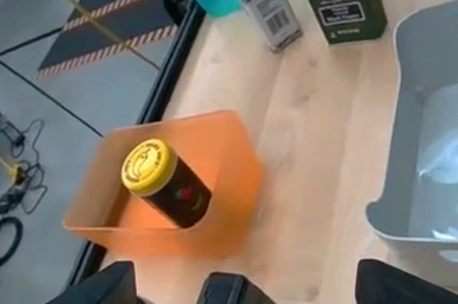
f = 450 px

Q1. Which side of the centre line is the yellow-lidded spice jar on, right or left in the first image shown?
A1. left

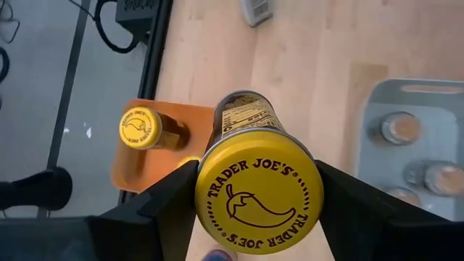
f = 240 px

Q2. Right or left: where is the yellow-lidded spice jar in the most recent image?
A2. left

